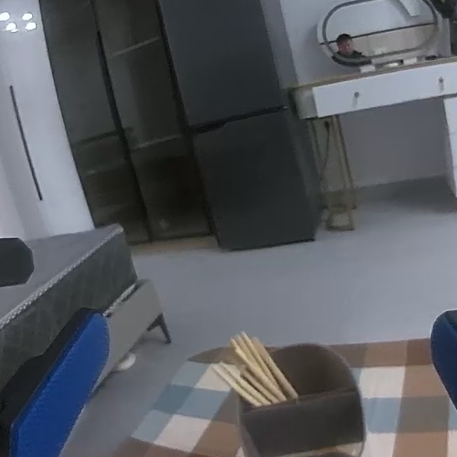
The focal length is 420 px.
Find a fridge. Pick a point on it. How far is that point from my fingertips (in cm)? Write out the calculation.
Where the fingertips would meet: pixel (275, 310), depth ≈ 12.9 cm
Fridge: pixel (225, 30), depth ≈ 178.8 cm
Forward = object depth - fingertip depth = 178.8 - 12.9 = 165.9 cm
Right of the fingertips ≈ -21.2 cm
Down from the fingertips ≈ -77.7 cm
Distance = √(forward² + right² + down²) = √(165.9² + (-21.2)² + (-77.7)²) = 184.4 cm
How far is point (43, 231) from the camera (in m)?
2.543
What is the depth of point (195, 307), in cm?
162.0
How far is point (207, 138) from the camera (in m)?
1.963
